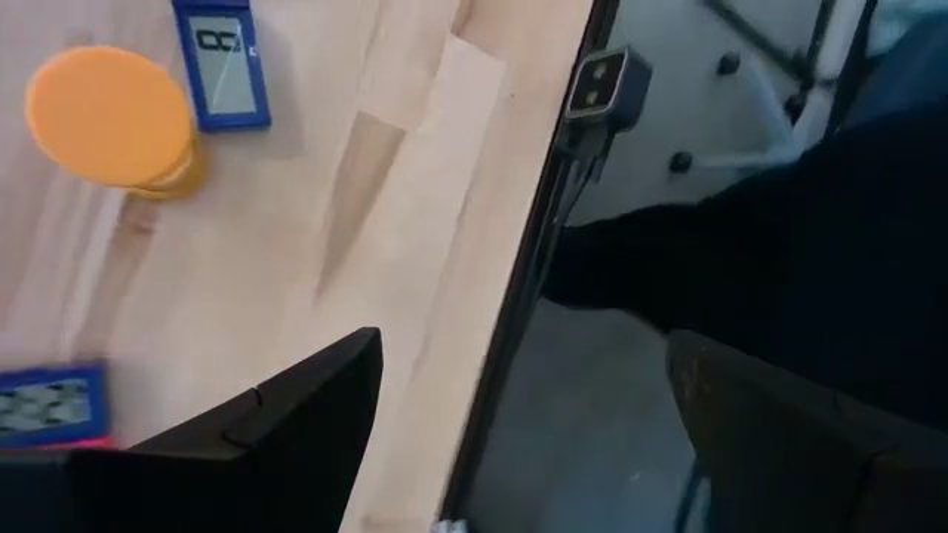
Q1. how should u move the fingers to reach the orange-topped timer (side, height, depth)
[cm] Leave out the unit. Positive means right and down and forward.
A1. -12.9, -5.0, +6.4

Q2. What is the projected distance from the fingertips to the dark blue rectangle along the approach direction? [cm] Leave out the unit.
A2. 16.2

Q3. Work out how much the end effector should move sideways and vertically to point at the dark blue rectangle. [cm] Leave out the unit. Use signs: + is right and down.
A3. -13.9, -7.3

